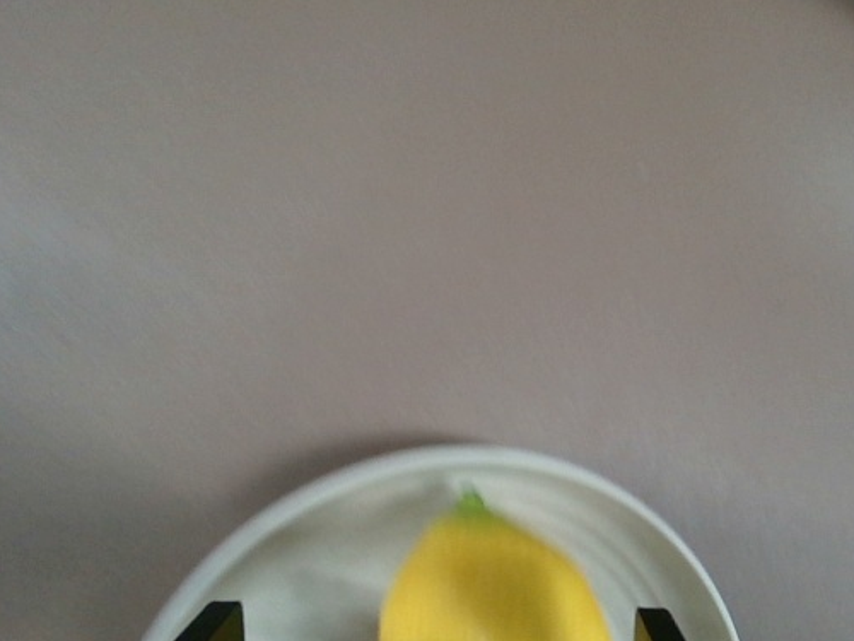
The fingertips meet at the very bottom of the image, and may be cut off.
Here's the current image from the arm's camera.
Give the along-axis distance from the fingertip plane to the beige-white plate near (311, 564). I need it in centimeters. 3.4 cm.
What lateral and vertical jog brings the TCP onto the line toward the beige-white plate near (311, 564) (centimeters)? 4.1 cm to the left / 0.7 cm up.
